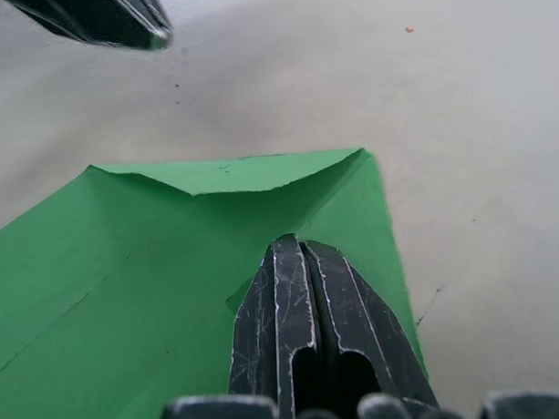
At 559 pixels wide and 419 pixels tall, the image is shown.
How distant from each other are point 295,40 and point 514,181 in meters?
0.12

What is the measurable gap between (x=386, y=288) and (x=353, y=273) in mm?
35

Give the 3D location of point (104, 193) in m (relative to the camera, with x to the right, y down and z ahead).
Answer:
(-0.063, -0.006, 0.127)

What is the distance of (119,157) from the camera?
0.15 meters

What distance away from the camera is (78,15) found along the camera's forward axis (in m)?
0.10

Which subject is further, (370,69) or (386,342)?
(370,69)

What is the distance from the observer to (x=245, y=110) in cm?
15.6

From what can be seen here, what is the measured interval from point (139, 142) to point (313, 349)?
126 millimetres

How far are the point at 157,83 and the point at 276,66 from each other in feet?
0.19

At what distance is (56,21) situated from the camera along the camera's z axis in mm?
98

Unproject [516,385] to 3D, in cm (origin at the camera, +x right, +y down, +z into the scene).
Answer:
(6.0, 4.5, 9.1)

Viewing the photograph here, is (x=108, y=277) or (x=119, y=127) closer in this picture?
(x=108, y=277)

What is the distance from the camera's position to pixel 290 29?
190 millimetres

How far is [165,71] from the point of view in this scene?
177 millimetres

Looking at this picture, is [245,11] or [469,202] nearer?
[469,202]

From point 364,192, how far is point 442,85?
0.08 meters

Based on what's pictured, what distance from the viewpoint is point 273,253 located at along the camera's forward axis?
7.9 centimetres

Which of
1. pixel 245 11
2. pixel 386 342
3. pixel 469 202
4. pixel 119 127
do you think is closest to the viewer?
pixel 386 342

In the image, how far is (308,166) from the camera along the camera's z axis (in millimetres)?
124

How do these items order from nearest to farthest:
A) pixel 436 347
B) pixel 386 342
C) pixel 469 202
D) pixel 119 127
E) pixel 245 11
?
pixel 386 342
pixel 436 347
pixel 469 202
pixel 119 127
pixel 245 11

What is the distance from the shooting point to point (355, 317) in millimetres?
64

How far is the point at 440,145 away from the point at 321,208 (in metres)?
0.06

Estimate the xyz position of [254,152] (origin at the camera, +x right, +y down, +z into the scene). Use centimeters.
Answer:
(-1.0, -2.2, 14.1)
